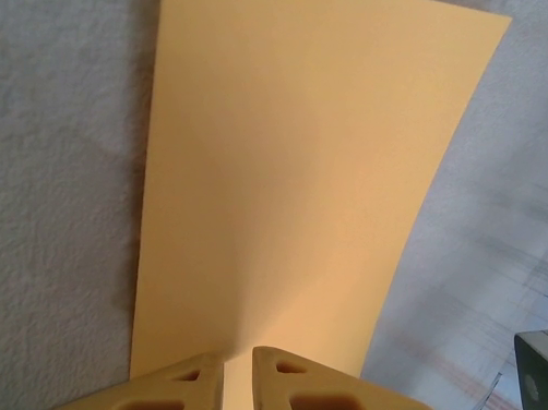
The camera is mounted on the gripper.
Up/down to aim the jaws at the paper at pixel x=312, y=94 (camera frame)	Up
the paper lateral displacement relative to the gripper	Right 1.4 cm
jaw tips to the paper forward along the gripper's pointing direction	0.7 cm
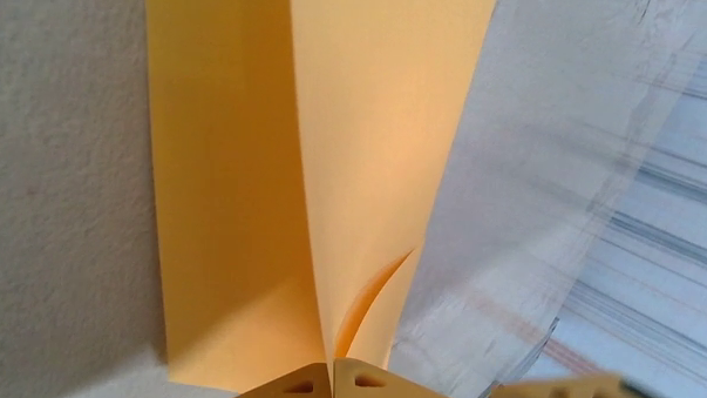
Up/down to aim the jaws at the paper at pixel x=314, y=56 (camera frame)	Up
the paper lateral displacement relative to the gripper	Left 0.3 cm
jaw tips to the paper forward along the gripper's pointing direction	1.9 cm
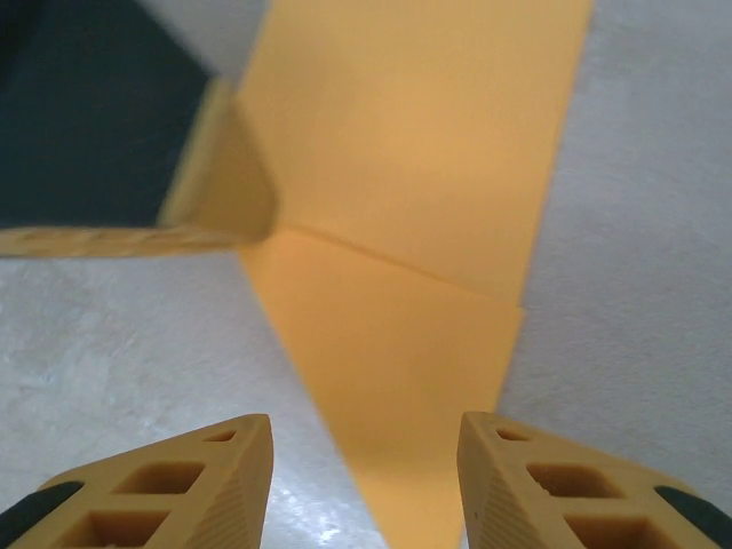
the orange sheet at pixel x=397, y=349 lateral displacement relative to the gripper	Right 1.0 cm
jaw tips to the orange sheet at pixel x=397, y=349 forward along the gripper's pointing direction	4.9 cm
